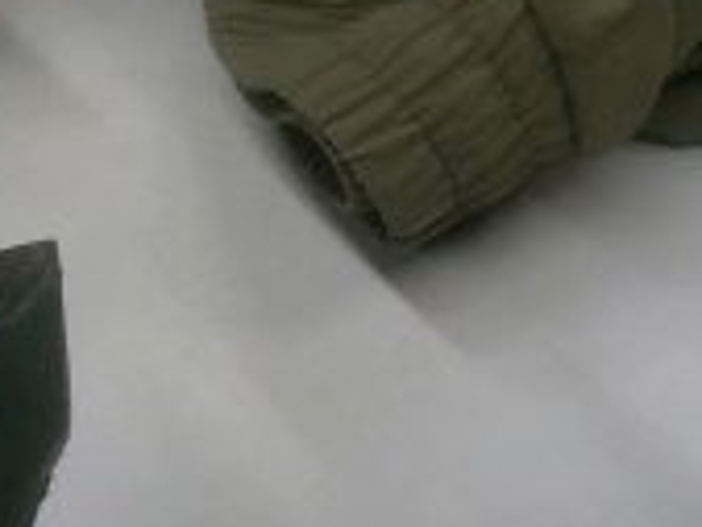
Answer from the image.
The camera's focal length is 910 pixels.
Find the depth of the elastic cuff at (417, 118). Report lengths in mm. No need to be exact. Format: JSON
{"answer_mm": 200}

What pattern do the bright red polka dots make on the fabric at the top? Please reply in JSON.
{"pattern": null, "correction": "The fabric at the top has no red polka dots; it is plain olive green."}

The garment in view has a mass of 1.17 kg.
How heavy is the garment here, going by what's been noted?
1.17 kg

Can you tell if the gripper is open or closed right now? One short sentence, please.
I can't tell for sure, because only one dark piece that may be part of the gripper shows, at the left edge.

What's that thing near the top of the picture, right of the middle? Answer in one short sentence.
It looks like the gathered end of a sleeve or leg of a garment.

